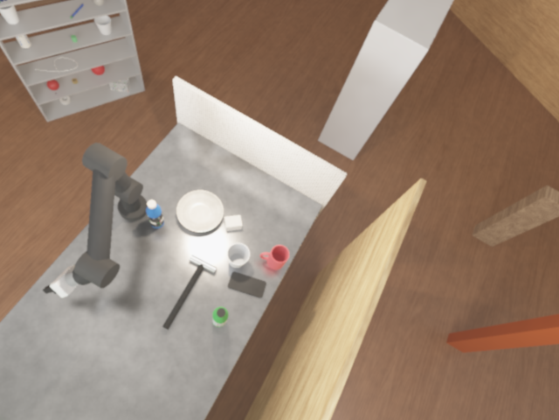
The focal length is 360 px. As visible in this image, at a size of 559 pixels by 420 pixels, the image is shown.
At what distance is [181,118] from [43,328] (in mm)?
1002

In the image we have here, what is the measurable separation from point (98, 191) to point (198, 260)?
0.470m

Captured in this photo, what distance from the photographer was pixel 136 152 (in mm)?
2417

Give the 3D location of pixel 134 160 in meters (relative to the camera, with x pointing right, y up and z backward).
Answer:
(-0.964, 0.327, -2.390)

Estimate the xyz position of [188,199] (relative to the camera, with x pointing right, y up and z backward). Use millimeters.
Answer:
(-381, 45, -1494)

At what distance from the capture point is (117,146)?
2.409 metres

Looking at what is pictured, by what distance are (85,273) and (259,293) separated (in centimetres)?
62.6

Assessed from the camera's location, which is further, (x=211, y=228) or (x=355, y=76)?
(x=355, y=76)

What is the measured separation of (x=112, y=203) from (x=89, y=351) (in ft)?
1.773

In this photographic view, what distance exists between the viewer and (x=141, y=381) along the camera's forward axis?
3.942 ft

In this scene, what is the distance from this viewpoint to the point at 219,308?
119.0 cm

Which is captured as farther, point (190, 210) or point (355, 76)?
point (355, 76)

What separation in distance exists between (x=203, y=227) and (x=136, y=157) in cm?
121.3

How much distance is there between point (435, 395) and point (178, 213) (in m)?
1.851

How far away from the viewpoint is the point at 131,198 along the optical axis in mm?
1279

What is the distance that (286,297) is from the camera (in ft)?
7.185

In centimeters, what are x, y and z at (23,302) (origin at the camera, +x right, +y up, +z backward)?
(-90.0, -32.4, -123.6)

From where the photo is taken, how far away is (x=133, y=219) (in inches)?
55.64

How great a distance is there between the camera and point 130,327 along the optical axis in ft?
4.152

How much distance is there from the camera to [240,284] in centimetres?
139.7
